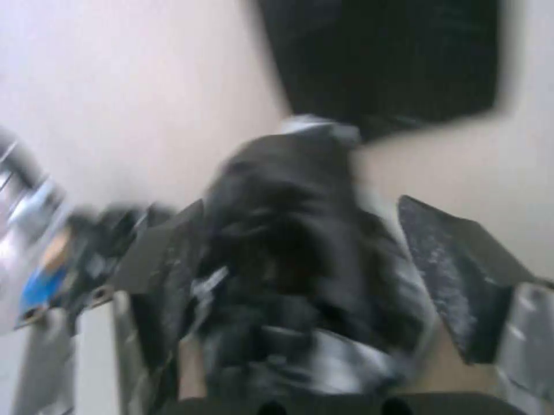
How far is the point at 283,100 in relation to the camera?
45.2 centimetres

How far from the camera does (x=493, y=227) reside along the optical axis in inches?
19.90

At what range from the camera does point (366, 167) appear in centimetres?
52.9

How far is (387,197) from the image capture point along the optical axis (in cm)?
55.1
